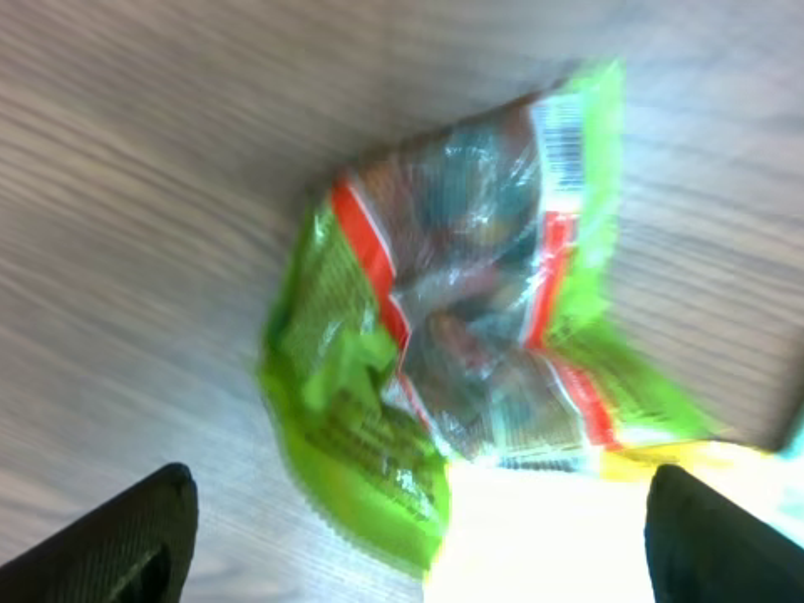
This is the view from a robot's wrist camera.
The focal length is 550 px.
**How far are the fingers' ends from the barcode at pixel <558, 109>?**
133 mm

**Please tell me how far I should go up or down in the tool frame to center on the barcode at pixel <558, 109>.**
51 mm up

